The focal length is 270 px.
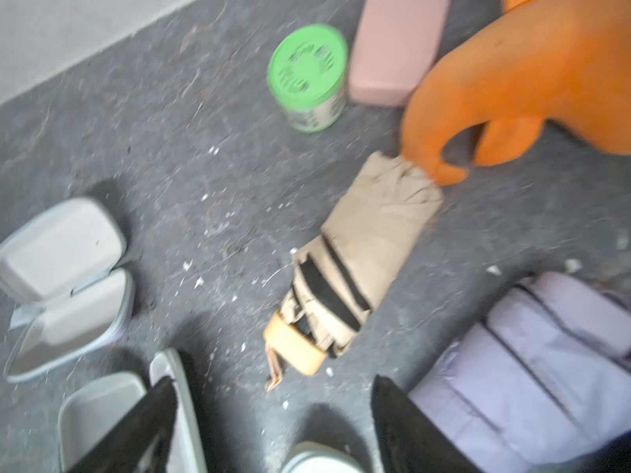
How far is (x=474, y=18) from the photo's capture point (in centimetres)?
25.8

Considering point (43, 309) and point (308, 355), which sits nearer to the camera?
point (308, 355)

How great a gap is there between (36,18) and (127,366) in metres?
0.452

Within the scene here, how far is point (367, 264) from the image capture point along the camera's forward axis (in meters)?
0.201

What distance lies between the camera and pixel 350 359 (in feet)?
0.774

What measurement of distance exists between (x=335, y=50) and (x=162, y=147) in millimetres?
226

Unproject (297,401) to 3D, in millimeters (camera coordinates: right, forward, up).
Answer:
(-18, 238, -139)

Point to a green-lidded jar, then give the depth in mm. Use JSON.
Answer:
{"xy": [308, 77], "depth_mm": 224}

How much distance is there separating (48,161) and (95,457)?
480 mm

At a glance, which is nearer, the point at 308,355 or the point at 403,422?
the point at 403,422

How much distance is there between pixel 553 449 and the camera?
0.598ft

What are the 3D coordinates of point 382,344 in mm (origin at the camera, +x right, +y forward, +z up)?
(54, 234, -85)

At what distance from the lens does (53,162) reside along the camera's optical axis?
1.123 feet

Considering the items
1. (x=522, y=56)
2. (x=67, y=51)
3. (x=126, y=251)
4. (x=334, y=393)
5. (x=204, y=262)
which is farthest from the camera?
(x=67, y=51)

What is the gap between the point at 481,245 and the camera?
0.761ft

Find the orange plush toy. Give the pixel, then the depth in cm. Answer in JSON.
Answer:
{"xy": [528, 82], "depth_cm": 18.9}

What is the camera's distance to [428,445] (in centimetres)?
6.7

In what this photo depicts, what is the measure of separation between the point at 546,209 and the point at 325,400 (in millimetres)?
225

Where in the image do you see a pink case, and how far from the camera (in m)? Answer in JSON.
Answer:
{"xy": [394, 49], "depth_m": 0.234}

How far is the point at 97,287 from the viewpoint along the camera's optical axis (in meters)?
0.295
